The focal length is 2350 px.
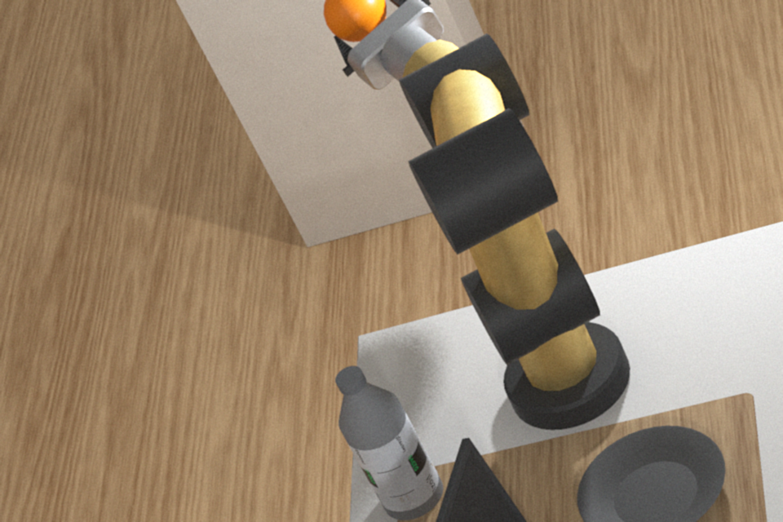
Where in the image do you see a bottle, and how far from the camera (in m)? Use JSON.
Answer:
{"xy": [387, 447], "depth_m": 2.445}

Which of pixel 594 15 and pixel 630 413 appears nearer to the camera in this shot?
pixel 630 413

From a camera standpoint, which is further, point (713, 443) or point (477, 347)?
point (477, 347)

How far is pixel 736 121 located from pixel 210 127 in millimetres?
1053

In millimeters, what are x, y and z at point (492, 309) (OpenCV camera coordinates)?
(105, 50, 2437)

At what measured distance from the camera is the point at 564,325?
8.074 ft

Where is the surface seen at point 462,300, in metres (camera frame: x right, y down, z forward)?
(0.113, 0.063, 3.725)

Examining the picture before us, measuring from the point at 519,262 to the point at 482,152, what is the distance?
14.8cm

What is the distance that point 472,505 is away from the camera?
88.51 inches

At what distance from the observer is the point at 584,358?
2.514 meters

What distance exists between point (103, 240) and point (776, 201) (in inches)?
49.64

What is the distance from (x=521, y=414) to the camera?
254.3 cm

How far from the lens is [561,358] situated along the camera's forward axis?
8.186 feet

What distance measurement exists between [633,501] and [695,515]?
8.4cm

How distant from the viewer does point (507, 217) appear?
2290mm

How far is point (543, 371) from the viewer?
2.509 metres

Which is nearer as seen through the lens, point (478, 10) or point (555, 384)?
point (555, 384)

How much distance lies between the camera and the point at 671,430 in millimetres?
2439
